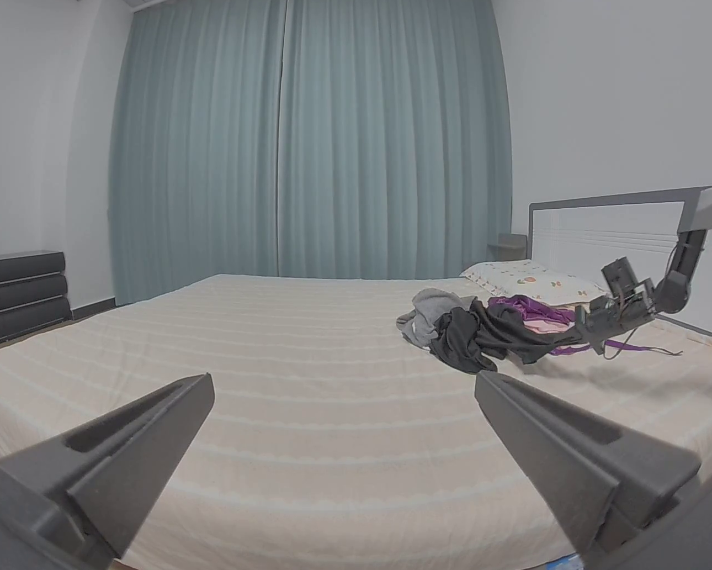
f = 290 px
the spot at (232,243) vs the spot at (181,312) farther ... the spot at (232,243)
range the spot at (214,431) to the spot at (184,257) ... 2.0 metres
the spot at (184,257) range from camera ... 2.0 metres
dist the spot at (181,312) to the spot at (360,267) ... 1.3 metres
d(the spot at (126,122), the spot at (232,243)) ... 1.5 metres
